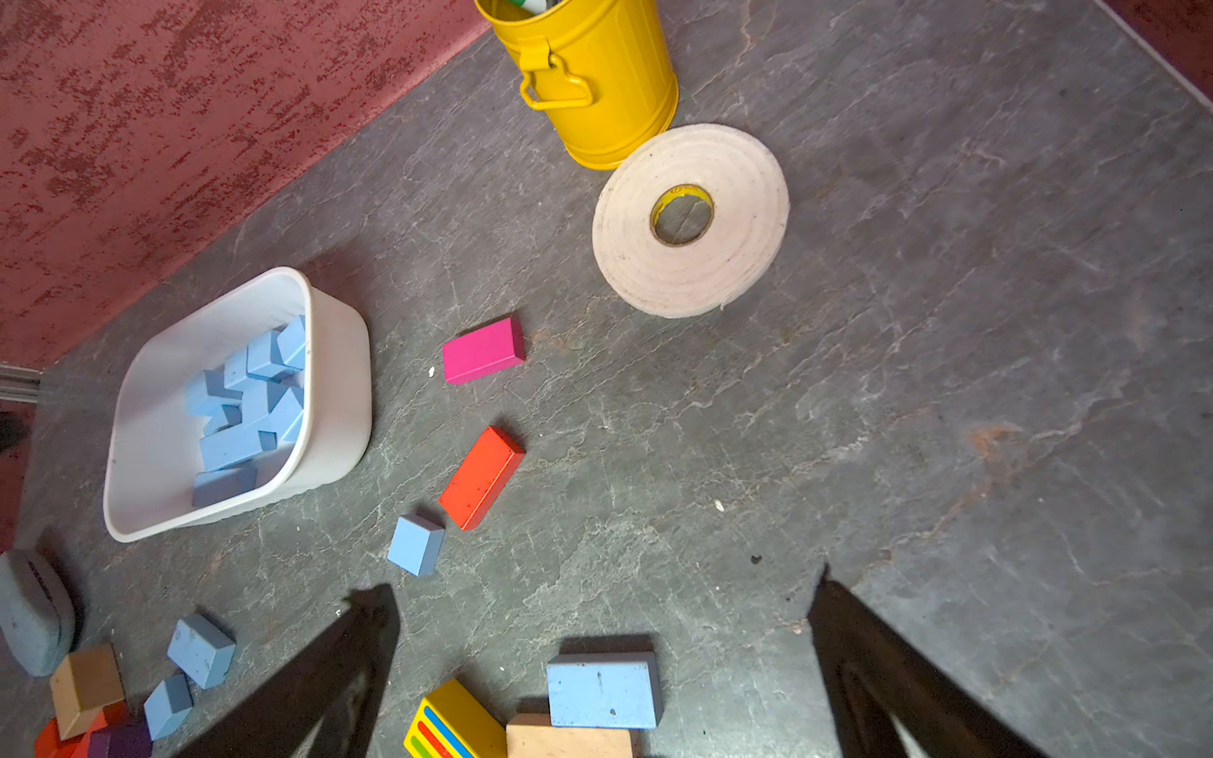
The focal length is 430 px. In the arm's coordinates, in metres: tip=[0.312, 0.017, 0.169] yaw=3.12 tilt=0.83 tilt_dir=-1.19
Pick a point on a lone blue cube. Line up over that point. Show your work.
Lone blue cube: at (416, 545)
Spot straight below the gripper: (713, 548)
Error right in the image ≈ -0.194 m
Error up in the image ≈ -0.004 m
Image right, in the arm's axes = (cos(yaw), sin(yaw)) = (cos(3.12), sin(3.12)) = (-1.000, 0.022)
Image up, in the arm's axes = (-sin(yaw), cos(yaw)) = (-0.022, -1.000)
Move = error right × image right + error up × image up = -0.194 × (-1.000, 0.022) + (-0.004) × (-0.022, -1.000) = (0.194, 0.000) m
New position = tip + move = (0.312, 0.017) + (0.194, 0.000) = (0.506, 0.017) m
Length of the move = √(0.194² + 0.000²) = 0.194 m
Already lined up (within 0.02 m)? 0.194 ≥ 0.02, so no
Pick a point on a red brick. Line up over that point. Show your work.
Red brick: at (482, 478)
Spot straight below the gripper: (713, 548)
Error right in the image ≈ -0.143 m
Error up in the image ≈ 0.036 m
Image right, in the arm's axes = (cos(yaw), sin(yaw)) = (cos(3.12), sin(3.12)) = (-1.000, 0.022)
Image up, in the arm's axes = (-sin(yaw), cos(yaw)) = (-0.022, -1.000)
Move = error right × image right + error up × image up = -0.143 × (-1.000, 0.022) + 0.036 × (-0.022, -1.000) = (0.142, -0.039) m
New position = tip + move = (0.312, 0.017) + (0.142, -0.039) = (0.454, -0.022) m
Length of the move = √(0.142² + (-0.039)²) = 0.147 m
Already lined up (within 0.02 m)? 0.147 ≥ 0.02, so no
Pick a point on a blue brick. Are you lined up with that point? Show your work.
Blue brick: at (603, 689)
Spot straight below the gripper: (713, 548)
Error right in the image ≈ -0.059 m
Error up in the image ≈ -0.066 m
Image right, in the arm's axes = (cos(yaw), sin(yaw)) = (cos(3.12), sin(3.12)) = (-1.000, 0.022)
Image up, in the arm's axes = (-sin(yaw), cos(yaw)) = (-0.022, -1.000)
Move = error right × image right + error up × image up = -0.059 × (-1.000, 0.022) + (-0.066) × (-0.022, -1.000) = (0.060, 0.065) m
New position = tip + move = (0.312, 0.017) + (0.060, 0.065) = (0.372, 0.082) m
Length of the move = √(0.060² + 0.065²) = 0.088 m
Lined up (within 0.02 m)? 0.088 ≥ 0.02, so no
